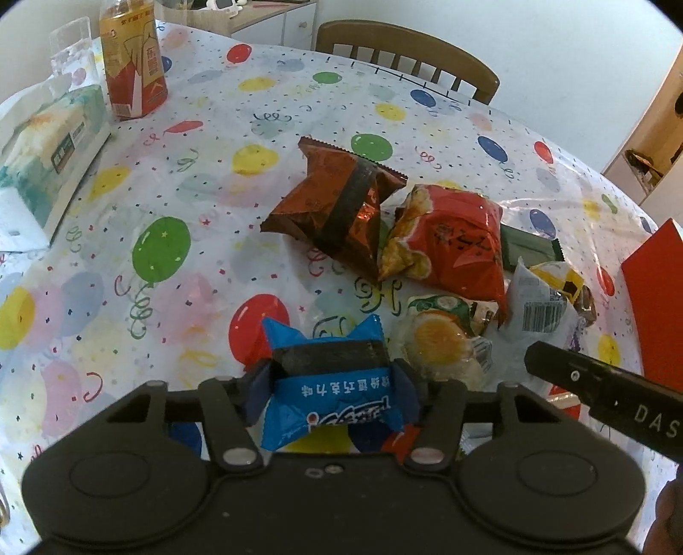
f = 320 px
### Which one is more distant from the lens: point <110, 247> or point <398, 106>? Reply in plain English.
Point <398, 106> is farther.

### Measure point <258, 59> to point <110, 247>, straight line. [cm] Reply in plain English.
That's roughly 36.4 cm.

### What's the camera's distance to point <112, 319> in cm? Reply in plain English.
Approximately 16.4 cm.

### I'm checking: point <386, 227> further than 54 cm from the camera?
No

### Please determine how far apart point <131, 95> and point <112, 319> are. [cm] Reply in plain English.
That's roughly 26.0 cm.

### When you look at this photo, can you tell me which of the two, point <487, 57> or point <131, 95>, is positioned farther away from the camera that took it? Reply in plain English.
point <487, 57>

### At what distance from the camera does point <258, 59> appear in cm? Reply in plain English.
Looks like 36.9 cm.

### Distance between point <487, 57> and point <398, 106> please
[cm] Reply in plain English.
80.2 cm or so.

